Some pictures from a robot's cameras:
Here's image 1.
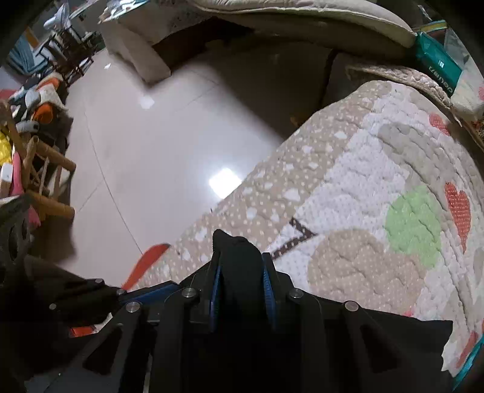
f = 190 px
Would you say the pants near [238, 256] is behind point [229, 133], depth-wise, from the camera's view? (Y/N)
N

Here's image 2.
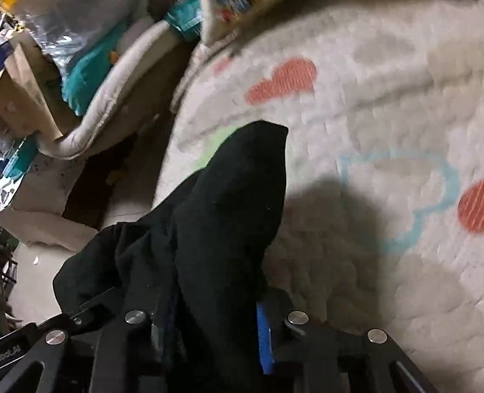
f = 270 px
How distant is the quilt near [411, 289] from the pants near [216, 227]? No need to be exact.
13 centimeters

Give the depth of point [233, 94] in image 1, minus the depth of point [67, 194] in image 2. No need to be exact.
-38 centimeters

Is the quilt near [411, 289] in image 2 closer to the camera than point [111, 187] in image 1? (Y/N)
Y

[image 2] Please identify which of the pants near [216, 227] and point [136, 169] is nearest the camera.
the pants near [216, 227]

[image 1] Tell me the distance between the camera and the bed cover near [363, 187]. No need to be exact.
14 centimeters

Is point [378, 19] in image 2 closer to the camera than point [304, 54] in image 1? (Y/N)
Y

